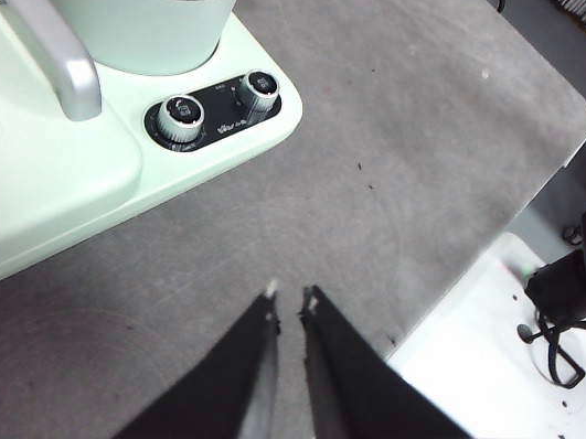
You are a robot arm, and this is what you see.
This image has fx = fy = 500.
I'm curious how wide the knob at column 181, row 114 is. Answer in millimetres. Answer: 35 millimetres
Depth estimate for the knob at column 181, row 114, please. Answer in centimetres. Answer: 38.9 centimetres
